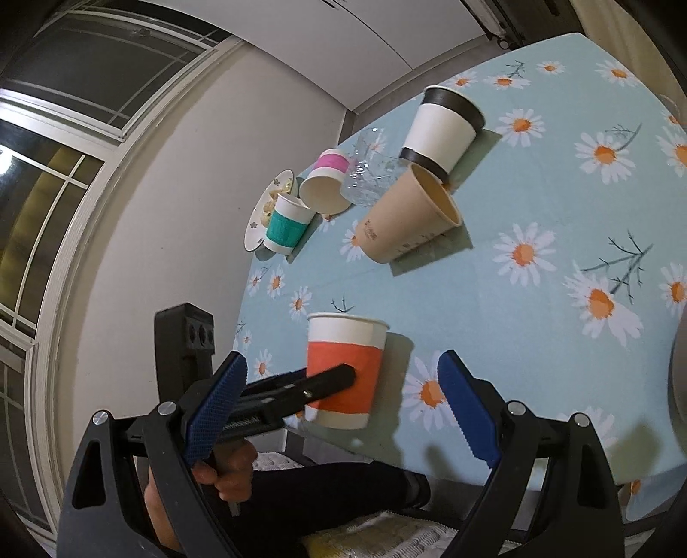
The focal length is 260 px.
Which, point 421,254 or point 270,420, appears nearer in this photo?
point 270,420

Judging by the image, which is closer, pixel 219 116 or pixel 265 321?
pixel 265 321

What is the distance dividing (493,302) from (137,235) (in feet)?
2.918

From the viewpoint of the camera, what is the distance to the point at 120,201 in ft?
1.930

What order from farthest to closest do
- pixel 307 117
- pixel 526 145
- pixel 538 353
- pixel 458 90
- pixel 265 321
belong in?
pixel 307 117, pixel 265 321, pixel 458 90, pixel 526 145, pixel 538 353

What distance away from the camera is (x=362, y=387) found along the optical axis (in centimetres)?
19.4

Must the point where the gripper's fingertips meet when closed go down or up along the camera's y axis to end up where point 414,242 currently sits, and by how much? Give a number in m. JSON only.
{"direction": "up", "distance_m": 0.075}

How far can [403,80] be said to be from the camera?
1165 millimetres

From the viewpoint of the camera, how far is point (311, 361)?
21.0 cm

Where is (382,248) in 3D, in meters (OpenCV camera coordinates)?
(0.039, -0.034, 0.243)

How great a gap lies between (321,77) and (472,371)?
5.454 feet

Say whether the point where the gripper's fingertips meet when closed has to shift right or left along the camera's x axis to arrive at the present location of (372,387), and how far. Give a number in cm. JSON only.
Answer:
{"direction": "right", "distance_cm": 2.5}

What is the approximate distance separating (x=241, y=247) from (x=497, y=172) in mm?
846

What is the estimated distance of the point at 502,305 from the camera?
17.5cm

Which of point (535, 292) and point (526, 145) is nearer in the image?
point (535, 292)

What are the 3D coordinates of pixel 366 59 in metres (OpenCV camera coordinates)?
(0.145, -1.252, 1.061)

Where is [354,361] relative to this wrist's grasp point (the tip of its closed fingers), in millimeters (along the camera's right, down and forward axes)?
(10, 21, 65)

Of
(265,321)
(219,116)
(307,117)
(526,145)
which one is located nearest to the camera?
(526,145)

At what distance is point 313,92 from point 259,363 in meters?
1.544

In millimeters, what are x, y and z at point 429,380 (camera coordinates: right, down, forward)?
(74, 79, 202)

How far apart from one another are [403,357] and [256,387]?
141 millimetres

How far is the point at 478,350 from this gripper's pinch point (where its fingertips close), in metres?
0.117

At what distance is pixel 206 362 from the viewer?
0.661ft

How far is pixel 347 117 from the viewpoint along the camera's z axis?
1435 millimetres

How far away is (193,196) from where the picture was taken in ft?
2.545

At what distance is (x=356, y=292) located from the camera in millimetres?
307

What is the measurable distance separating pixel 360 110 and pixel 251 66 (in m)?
0.762
